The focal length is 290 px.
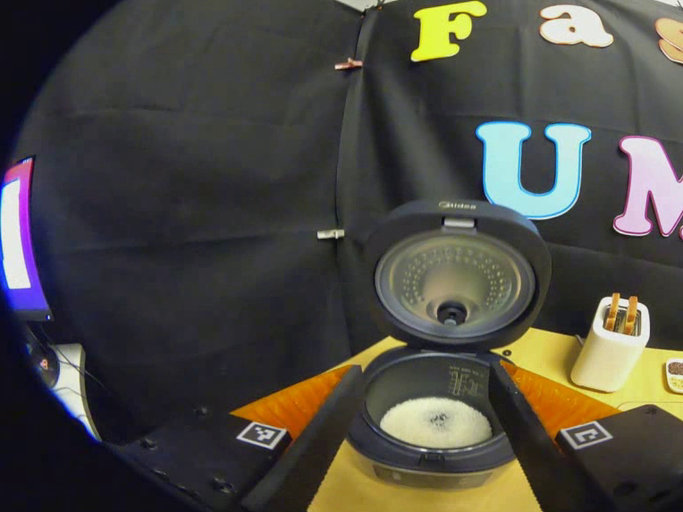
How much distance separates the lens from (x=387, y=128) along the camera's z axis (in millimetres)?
881

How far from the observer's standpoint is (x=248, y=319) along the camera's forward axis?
868 mm

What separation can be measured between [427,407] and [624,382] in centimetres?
40.5

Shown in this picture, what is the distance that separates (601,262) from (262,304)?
1.001 metres

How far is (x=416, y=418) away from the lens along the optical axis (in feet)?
1.223

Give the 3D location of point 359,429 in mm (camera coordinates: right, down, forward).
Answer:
(3, 224, 272)

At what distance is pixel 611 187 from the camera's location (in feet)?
1.481

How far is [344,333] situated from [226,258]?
0.588 metres

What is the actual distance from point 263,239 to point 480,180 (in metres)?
0.683

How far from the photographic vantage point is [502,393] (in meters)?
0.104

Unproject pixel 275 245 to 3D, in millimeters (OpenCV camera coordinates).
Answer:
(-213, -36, 899)

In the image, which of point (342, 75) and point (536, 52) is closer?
point (536, 52)

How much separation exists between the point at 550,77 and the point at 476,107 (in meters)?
0.264

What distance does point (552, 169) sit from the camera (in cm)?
56.1

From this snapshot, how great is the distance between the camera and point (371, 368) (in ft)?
1.253

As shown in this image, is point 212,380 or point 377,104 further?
point 377,104

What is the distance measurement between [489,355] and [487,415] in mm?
118

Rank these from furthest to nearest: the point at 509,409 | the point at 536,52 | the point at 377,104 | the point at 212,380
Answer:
1. the point at 377,104
2. the point at 212,380
3. the point at 536,52
4. the point at 509,409

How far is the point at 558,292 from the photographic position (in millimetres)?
604

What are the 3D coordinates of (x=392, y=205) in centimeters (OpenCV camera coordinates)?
(16.7, -19.2, 93.8)

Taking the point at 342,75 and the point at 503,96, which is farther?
the point at 342,75

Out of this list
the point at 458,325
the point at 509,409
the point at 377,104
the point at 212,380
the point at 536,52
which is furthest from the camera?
the point at 377,104

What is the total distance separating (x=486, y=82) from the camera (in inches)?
25.03
